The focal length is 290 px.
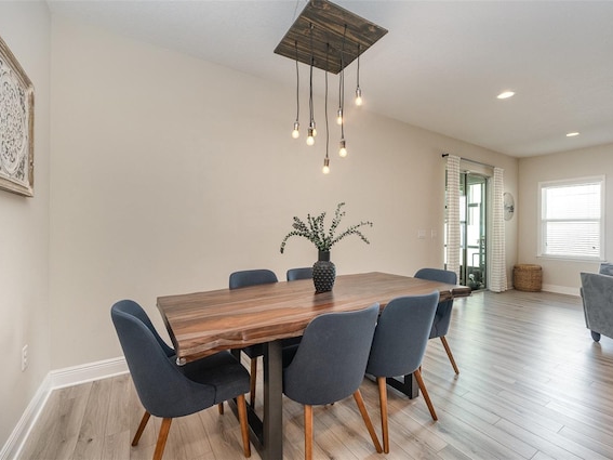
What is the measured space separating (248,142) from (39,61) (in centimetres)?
163

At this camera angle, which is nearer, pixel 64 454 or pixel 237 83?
pixel 64 454

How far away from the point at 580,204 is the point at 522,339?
160 inches

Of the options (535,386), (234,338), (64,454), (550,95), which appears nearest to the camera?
(234,338)

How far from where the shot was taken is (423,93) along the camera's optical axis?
345cm

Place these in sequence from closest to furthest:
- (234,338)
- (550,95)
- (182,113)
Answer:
(234,338) → (182,113) → (550,95)

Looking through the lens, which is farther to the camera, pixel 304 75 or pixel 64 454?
pixel 304 75

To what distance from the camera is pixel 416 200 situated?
457 centimetres

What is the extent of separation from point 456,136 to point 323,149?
282cm

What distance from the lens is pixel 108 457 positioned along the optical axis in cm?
157

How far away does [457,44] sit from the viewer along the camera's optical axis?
251 centimetres

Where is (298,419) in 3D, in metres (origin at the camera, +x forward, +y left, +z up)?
(1.88, 0.05, -1.22)

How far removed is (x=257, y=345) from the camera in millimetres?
1956

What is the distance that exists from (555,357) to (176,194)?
387 cm

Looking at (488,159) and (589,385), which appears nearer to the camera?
(589,385)

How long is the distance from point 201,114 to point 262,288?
5.92ft

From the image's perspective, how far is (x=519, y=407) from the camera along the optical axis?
1.99 meters

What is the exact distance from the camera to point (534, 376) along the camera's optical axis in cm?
243

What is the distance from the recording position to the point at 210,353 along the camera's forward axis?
1.18 m

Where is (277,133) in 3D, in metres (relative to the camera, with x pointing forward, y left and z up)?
(3.26, 0.33, 1.07)

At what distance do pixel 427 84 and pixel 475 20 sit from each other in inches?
40.1

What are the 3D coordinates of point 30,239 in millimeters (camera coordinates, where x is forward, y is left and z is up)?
(1862, 1751, -62)

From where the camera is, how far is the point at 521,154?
605 centimetres
